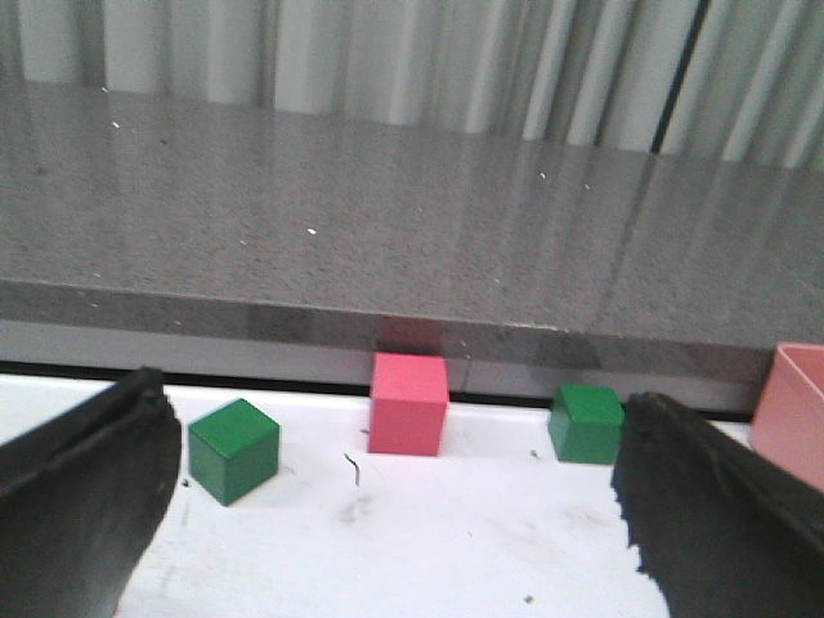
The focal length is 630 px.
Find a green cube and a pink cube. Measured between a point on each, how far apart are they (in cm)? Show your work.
Green cube: at (236, 440), depth ≈ 44.5 cm
Pink cube: at (410, 389), depth ≈ 49.9 cm
Gap across the image ≈ 12.4 cm
Depth gap = 49.9 − 44.5 = 5.4 cm
Total distance = √(gap across the image² + depth gap²) = √(12.4² + 5.4²) = 13.5 cm
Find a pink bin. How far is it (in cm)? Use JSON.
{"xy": [788, 425], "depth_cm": 52.5}
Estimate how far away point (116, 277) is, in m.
0.530
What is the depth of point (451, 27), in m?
1.048
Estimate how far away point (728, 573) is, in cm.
7.8
